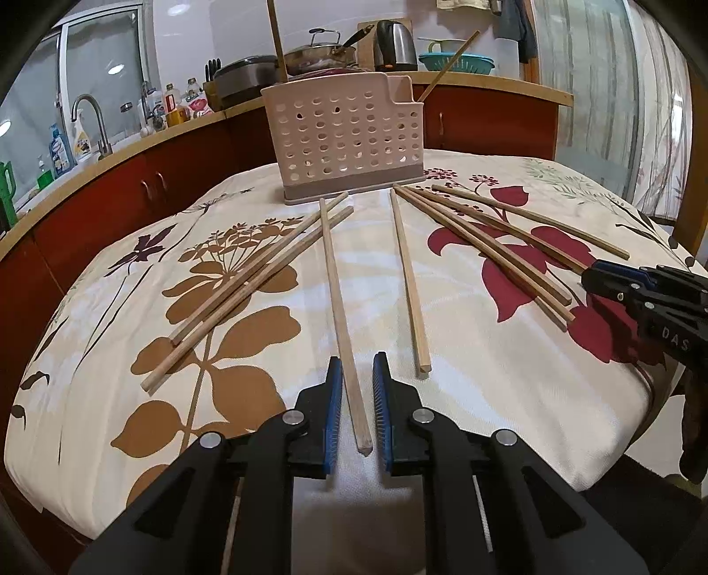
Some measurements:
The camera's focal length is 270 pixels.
### Point (325, 313) is how far from the camera?
Roughly 16.3 cm from the viewpoint.

### please estimate depth for point (349, 223)
Looks like 24.7 cm.

### Which is the closer of the two, point (267, 267) or point (412, 424)?
Point (412, 424), by the look of it.

